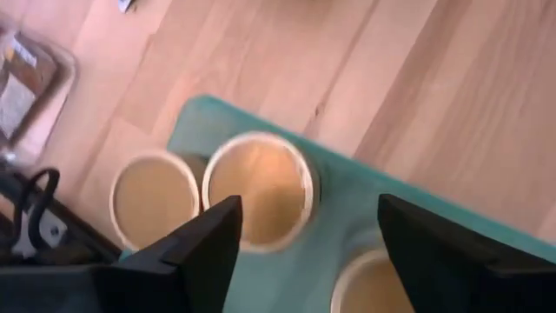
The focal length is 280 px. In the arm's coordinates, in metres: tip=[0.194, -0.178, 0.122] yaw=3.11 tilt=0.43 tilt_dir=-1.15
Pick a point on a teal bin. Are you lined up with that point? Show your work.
Teal bin: at (347, 209)
Going straight down, the gripper lands at: (312, 201)
Offset right in the picture ~ 0.020 m
Offset up in the picture ~ -0.017 m
Picture right, in the arm's axes = (cos(yaw), sin(yaw)) = (cos(3.11), sin(3.11)) = (-1.000, 0.032)
Picture up, in the arm's axes = (-sin(yaw), cos(yaw)) = (-0.032, -1.000)
Move = offset right * picture right + offset up * picture up = 0.020 * (-1.000, 0.032) + (-0.017) * (-0.032, -1.000) = (-0.019, 0.018) m
New position = tip + move = (0.194, -0.178) + (-0.019, 0.018) = (0.175, -0.160) m
Length of the move = sqrt((-0.019)**2 + 0.018**2) = 0.026 m
Lined up (within 0.02 m)? 0.026 >= 0.02, so no
